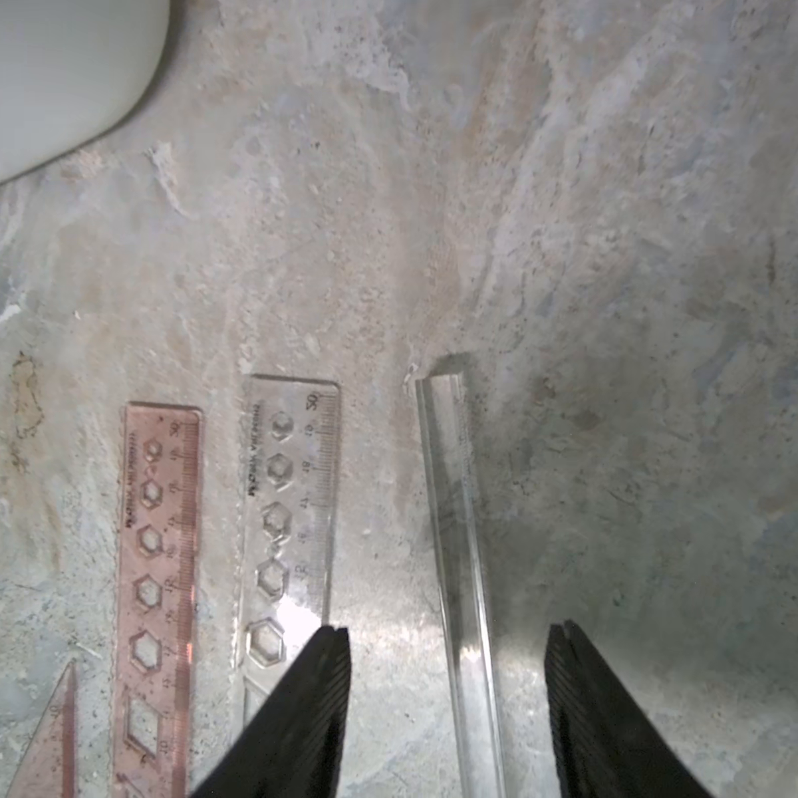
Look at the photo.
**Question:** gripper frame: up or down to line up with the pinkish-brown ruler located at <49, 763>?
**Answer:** Down

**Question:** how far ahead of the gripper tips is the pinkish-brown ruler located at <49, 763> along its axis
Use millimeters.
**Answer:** Around 26 mm

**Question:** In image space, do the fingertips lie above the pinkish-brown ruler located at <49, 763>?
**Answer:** Yes

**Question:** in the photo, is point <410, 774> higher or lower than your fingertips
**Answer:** Lower

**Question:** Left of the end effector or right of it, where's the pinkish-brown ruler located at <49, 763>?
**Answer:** Left

